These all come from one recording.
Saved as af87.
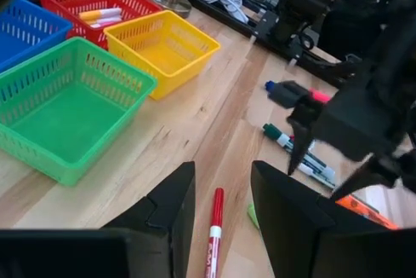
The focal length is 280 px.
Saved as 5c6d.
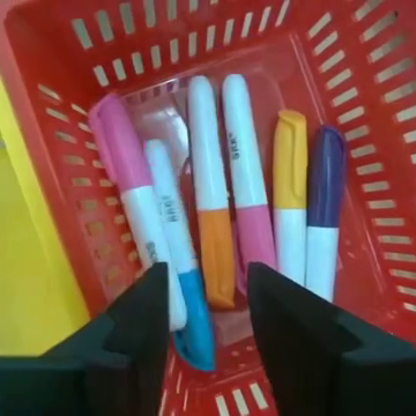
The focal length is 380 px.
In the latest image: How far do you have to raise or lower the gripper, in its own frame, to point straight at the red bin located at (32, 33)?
6.5 cm up
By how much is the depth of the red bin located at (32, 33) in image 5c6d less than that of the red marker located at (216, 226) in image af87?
17.7 cm
